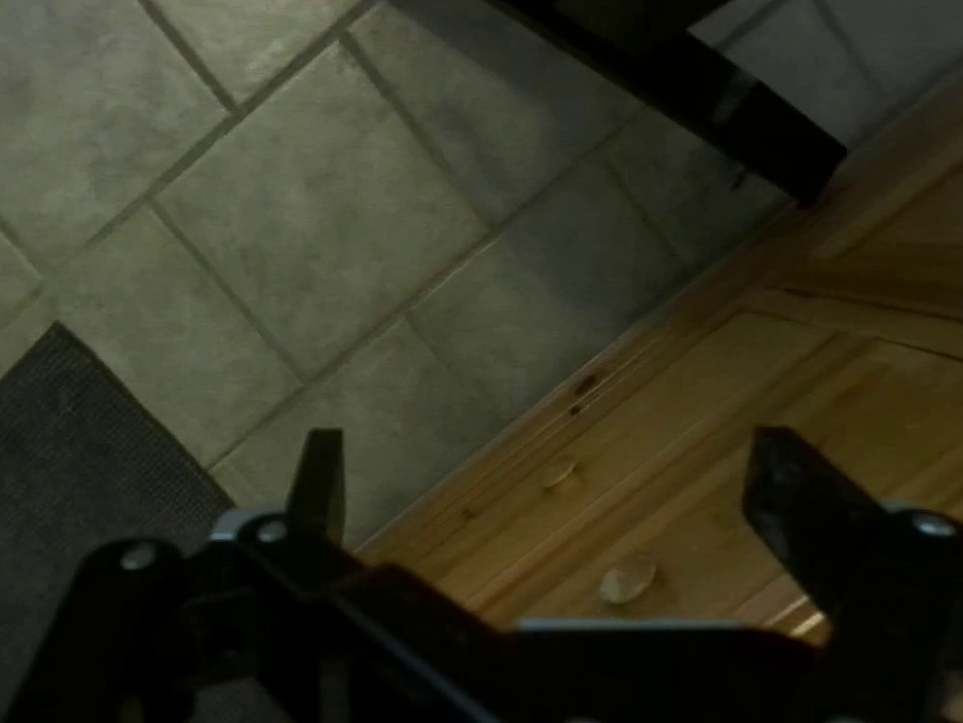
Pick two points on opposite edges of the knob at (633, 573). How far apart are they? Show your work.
Real size ≈ 4.4 cm
Edge pixels: (603, 601), (651, 558)
Apparent size = √((651 - 603)² + (601 - 558)²) = 64 px
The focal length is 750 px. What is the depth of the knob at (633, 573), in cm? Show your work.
Depth = focal length × real size / apparent size = 750 × 4.4 / 64 = 51.6 cm
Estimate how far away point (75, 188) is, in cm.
97.3
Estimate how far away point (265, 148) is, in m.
0.964
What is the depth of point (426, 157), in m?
0.943
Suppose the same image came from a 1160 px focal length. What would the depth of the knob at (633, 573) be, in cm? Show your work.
Depth = focal length × real size / apparent size = 1160 × 4.4 / 64 = 79.8 cm
